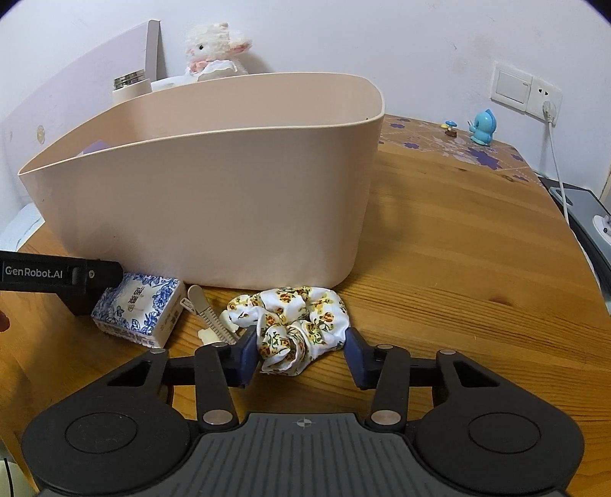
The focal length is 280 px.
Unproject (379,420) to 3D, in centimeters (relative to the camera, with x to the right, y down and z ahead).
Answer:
(1.7, 3.5, 5.6)

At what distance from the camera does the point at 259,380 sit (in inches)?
6.02

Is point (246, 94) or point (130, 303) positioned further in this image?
point (246, 94)

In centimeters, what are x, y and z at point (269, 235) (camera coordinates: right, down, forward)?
(-1.9, -1.7, 14.7)

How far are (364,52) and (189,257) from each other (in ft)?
1.790

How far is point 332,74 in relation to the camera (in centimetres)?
23.6

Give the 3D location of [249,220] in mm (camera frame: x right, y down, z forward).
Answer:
(-28, -24, 139)

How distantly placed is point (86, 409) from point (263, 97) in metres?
0.306

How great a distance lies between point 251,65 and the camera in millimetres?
524

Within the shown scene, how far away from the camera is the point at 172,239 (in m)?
0.155

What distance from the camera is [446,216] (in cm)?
26.3

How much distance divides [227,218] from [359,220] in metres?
0.073

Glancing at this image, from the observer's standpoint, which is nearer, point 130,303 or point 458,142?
point 130,303

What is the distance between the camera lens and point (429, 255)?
0.222 meters

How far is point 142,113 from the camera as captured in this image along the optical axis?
10.83 inches

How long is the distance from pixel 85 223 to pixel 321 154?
16.6 cm

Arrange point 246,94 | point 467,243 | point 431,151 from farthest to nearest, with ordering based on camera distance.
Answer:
point 431,151
point 246,94
point 467,243

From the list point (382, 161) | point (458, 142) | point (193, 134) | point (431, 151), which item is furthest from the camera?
point (458, 142)

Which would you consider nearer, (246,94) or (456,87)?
(246,94)

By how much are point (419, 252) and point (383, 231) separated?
1.52 inches

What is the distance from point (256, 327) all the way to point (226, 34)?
580 mm

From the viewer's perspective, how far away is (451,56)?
1.275 feet

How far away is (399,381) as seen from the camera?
0.073 metres
